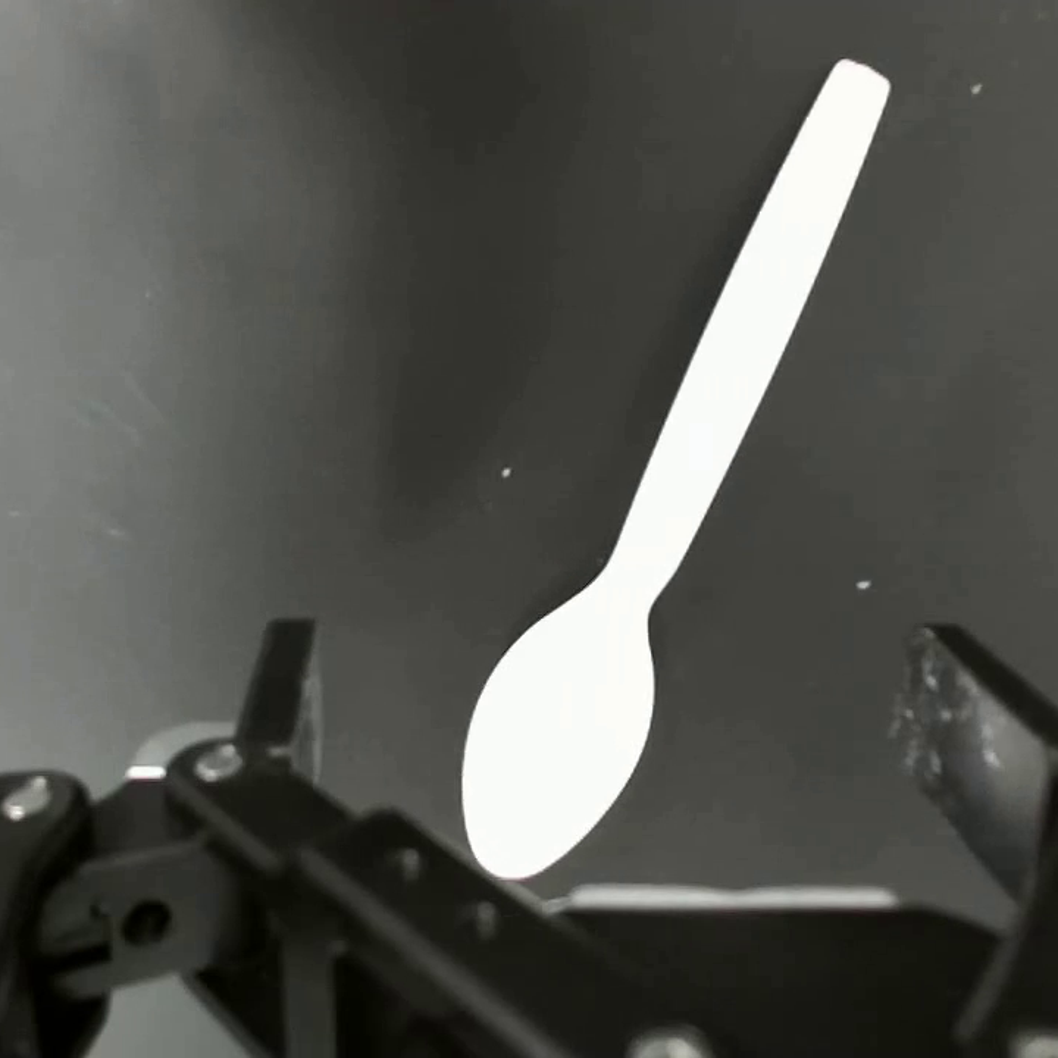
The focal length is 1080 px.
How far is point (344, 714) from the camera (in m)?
0.20
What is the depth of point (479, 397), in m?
0.18
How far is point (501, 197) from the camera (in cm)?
17.2
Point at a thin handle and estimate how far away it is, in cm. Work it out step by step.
Pixel: (782, 254)
Edges: (631, 591), (865, 68)
Apparent size = √((865 - 631)² + (591 - 68)²) = 573 px
True size ≈ 9.3 cm
Distance from the camera = focal length × true size / apparent size = 1080 × 9.3 / 573 = 17.5 cm
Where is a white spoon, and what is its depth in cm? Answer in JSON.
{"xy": [566, 700], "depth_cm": 20.2}
